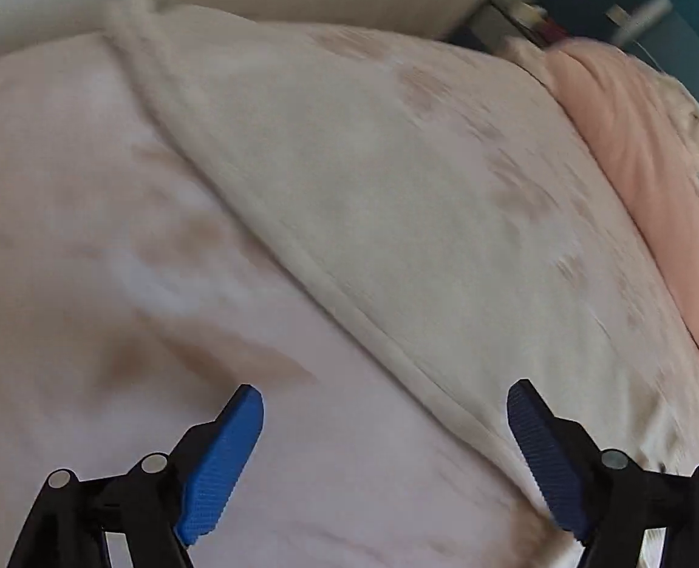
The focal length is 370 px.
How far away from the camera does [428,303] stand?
183 millimetres

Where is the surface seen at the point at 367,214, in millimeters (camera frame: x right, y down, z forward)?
(9, -35, 187)

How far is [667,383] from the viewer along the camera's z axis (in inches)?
14.19

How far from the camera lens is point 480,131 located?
307mm

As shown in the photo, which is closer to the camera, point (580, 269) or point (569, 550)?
point (569, 550)

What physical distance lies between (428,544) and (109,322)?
150 millimetres

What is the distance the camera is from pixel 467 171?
262 millimetres

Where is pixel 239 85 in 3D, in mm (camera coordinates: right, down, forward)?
(-62, -108, 178)

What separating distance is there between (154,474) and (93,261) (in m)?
0.080

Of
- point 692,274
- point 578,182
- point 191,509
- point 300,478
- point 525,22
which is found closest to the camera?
point 191,509

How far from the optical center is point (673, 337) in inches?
17.94

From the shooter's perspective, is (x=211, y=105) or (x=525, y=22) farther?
(x=525, y=22)

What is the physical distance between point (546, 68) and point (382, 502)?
764mm

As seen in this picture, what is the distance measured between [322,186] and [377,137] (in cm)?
6.6

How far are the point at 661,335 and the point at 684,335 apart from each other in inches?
8.54

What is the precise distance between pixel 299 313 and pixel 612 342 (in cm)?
31.1

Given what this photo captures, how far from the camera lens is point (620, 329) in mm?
316

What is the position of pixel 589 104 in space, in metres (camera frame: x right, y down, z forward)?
(0.448, -0.346, 0.542)

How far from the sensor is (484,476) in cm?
15.7

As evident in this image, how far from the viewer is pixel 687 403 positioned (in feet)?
1.299

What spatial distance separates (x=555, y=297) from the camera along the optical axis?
0.258m

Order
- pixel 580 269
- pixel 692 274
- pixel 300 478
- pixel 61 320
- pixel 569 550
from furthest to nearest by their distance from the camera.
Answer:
pixel 692 274
pixel 580 269
pixel 569 550
pixel 300 478
pixel 61 320

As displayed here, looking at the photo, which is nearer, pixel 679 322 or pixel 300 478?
pixel 300 478
